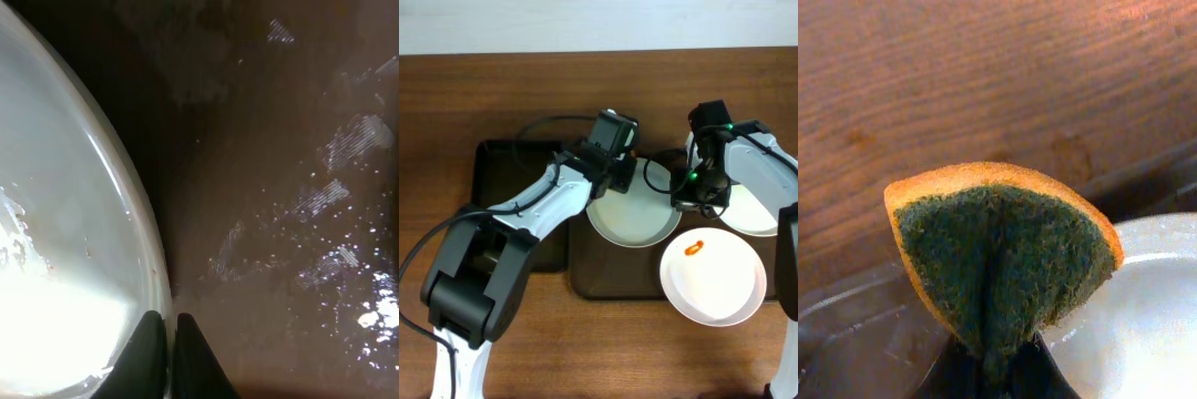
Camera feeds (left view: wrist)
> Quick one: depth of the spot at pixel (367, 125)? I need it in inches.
3 inches
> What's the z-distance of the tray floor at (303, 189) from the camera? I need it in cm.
9 centimetres
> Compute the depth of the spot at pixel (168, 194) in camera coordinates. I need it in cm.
9 centimetres
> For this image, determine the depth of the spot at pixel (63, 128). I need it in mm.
86 millimetres
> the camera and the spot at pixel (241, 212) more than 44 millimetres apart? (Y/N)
Y
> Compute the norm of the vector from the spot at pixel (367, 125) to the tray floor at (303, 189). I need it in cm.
2 centimetres
